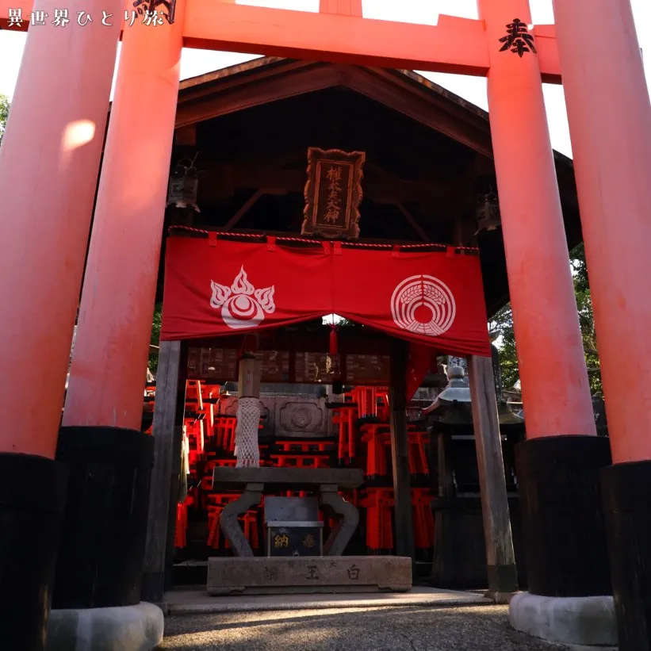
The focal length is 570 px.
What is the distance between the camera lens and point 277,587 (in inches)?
265

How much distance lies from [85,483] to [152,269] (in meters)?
1.65

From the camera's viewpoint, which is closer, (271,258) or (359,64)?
(359,64)

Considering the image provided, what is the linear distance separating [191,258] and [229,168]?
1481 millimetres

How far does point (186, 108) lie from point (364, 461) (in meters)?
10.4

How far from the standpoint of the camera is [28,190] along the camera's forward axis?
9.80ft

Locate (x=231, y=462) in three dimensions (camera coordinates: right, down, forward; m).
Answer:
(-2.38, 3.49, 14.41)

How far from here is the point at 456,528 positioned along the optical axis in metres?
9.18

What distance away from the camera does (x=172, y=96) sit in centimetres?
498

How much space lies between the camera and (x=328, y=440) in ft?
51.5

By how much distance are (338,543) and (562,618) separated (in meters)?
4.62

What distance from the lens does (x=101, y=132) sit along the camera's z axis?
338 cm

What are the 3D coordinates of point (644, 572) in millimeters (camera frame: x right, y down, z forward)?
(1424, 1102, 2531)

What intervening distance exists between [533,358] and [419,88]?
3724mm

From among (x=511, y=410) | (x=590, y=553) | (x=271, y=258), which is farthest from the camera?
(x=511, y=410)

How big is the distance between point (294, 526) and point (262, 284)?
148 inches

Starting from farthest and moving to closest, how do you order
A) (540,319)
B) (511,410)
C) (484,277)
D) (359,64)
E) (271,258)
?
(511,410)
(484,277)
(271,258)
(359,64)
(540,319)

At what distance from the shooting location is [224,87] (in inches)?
250

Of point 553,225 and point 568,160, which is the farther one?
point 568,160

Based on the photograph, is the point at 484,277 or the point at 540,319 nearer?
the point at 540,319

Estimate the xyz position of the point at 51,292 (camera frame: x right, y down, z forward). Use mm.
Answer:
(-1400, -170, 2898)

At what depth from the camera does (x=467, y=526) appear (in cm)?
919

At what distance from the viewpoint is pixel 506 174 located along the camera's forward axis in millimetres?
5195
